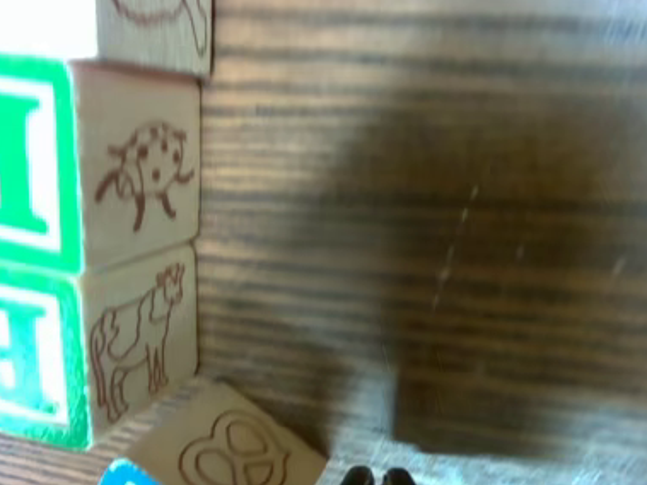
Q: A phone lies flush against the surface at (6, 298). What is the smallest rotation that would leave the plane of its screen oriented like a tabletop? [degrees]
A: Around 1°.
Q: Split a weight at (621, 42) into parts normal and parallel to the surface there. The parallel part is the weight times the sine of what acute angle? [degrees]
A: Around 0°.
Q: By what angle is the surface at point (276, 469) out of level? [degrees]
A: Around 89°.
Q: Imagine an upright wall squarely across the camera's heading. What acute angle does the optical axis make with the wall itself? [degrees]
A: Around 23°.
